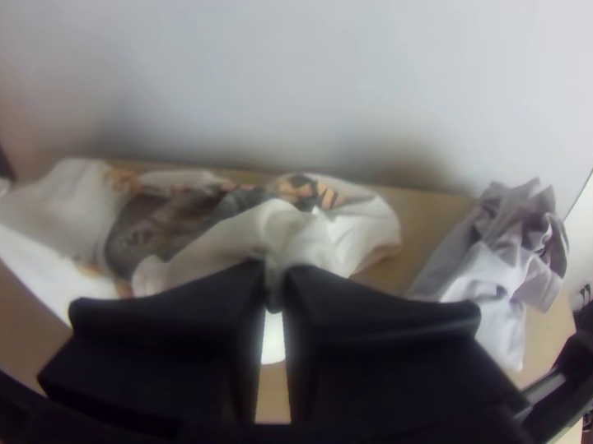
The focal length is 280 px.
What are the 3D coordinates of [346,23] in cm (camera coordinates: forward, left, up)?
(36.9, -8.7, 31.6)

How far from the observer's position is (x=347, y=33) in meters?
0.381

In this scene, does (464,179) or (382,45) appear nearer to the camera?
(382,45)

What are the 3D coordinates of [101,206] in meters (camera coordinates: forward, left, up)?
(0.331, 0.274, 0.014)

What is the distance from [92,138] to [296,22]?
655mm

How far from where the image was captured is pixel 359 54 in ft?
1.332

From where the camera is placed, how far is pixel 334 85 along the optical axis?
45.6cm

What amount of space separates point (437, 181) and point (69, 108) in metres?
0.987

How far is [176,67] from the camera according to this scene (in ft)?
1.524

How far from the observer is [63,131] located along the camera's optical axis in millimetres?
639

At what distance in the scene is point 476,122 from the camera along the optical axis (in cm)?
44.4

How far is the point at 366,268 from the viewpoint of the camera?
34.4 centimetres

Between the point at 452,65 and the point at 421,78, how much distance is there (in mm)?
66

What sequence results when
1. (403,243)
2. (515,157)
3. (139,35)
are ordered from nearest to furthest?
(403,243) → (139,35) → (515,157)

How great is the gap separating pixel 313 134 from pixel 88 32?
58.1 cm

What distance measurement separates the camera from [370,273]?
339mm

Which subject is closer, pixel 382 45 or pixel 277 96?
pixel 382 45

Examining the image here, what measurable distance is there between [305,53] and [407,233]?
1.104 ft

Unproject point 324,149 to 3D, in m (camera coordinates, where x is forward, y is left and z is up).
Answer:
(0.554, -0.058, 0.145)

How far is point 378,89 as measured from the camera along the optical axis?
44.5 centimetres

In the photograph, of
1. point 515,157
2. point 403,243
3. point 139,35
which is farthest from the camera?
point 515,157

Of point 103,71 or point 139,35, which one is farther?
point 103,71

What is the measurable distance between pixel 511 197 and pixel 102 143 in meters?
0.940
